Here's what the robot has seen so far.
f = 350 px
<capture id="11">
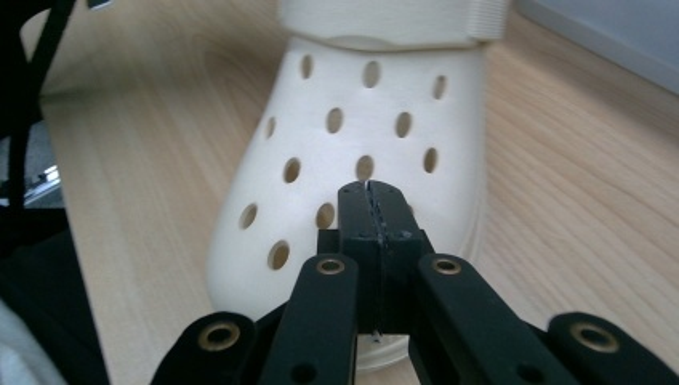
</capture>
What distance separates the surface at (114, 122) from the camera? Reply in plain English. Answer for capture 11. Depth: 24 centimeters.
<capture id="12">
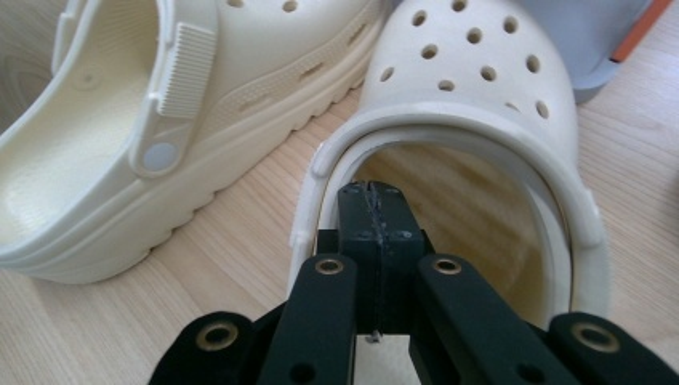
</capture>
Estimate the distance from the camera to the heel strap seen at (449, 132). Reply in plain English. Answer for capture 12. It's 9 centimeters away.
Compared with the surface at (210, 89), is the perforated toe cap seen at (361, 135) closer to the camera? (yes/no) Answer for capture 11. yes
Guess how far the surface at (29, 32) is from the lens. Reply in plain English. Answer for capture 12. Roughly 30 centimeters from the viewpoint.
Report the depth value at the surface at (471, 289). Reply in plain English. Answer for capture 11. It's about 6 centimeters away.
